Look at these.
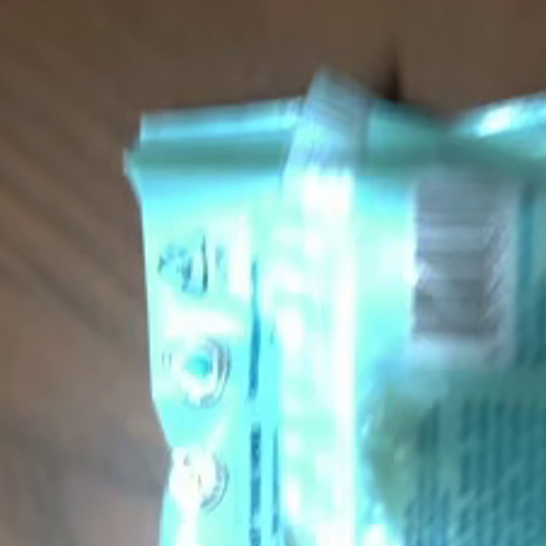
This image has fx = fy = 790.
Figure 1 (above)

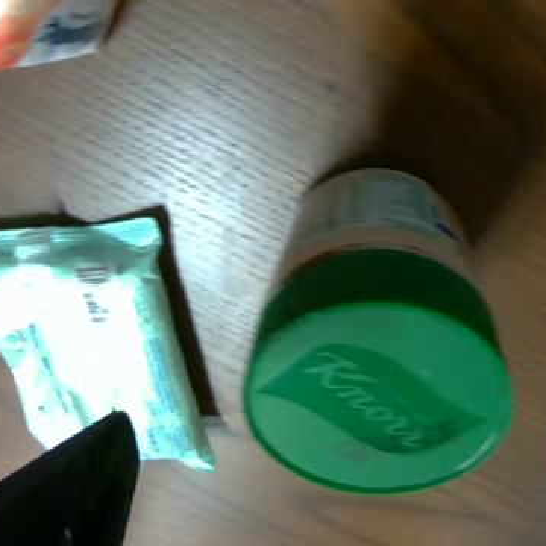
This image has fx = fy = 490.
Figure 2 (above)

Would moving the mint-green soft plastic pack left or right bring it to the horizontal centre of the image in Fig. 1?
left
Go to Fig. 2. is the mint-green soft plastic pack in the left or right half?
left
